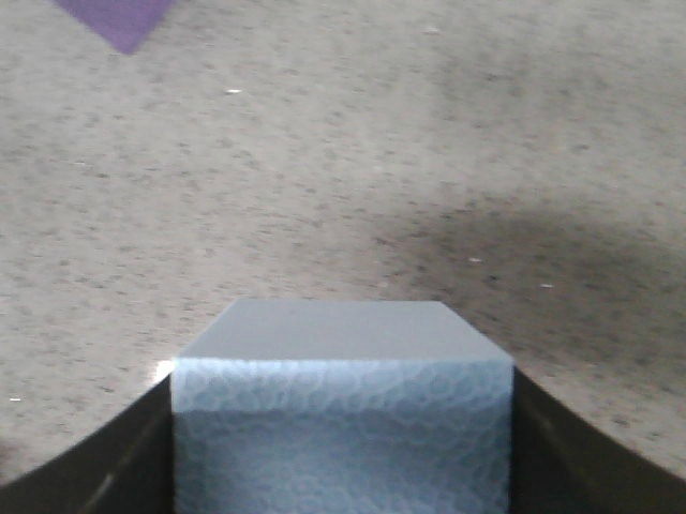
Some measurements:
i need the depth for point <270, 305>
Roughly is fine.
Answer:
Estimated at 137 mm.
How far from the camera would you say point <43, 498> is? Roughly is fine.
Answer:
It's about 65 mm away.
how far away is point <212, 251> from the camera in this shot
Roughly is fine.
Answer:
I'd say 266 mm.
Give me the range from the camera to point <281, 139>. Roughly is fine.
Answer:
That's 264 mm.
Is distance camera to point <355, 131> smaller than 600 mm?
Answer:
yep
What depth would a depth sensor at the camera report for point <211, 63>? Roughly is fine.
Answer:
About 272 mm.
is point <526, 50> closer than 100 mm to the camera
Answer:
nope
